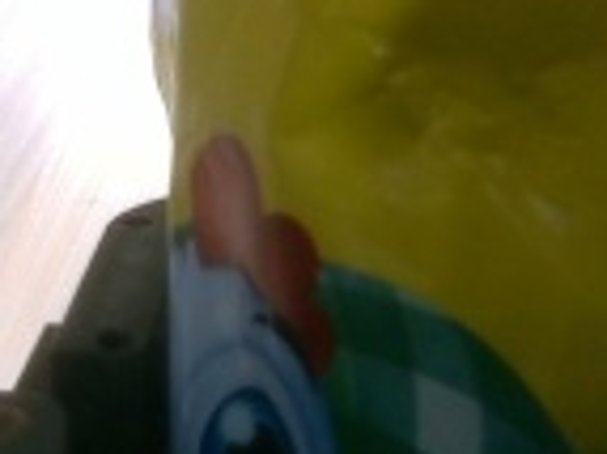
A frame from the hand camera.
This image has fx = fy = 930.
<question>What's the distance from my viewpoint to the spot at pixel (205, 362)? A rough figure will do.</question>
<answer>69 millimetres</answer>
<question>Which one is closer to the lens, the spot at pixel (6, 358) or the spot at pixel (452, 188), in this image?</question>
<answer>the spot at pixel (452, 188)</answer>
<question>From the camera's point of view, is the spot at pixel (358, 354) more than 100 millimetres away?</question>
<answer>nope</answer>
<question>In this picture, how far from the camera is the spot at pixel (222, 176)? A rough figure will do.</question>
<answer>67 millimetres</answer>
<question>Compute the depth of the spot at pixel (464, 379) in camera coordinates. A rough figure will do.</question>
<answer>61 millimetres</answer>
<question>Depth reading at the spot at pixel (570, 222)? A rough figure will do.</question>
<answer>60 millimetres</answer>
